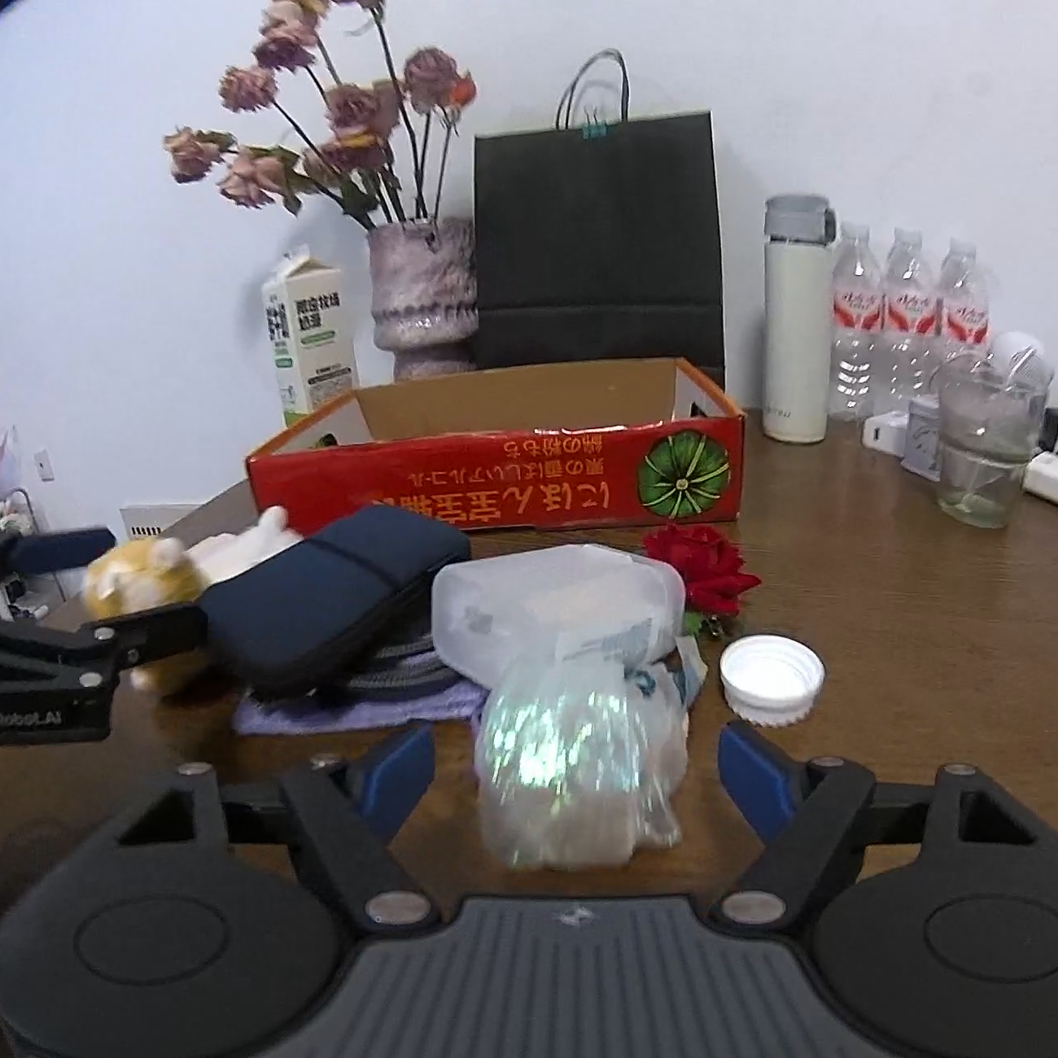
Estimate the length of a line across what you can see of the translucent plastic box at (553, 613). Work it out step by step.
Real size ≈ 10.2 cm
Edge pixels: (433, 635), (684, 591)
Size in the image = √((684 - 433)² + (635 - 591)²) = 255 px
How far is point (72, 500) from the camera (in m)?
1.124
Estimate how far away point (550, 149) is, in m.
0.494
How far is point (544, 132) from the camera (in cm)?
48.9
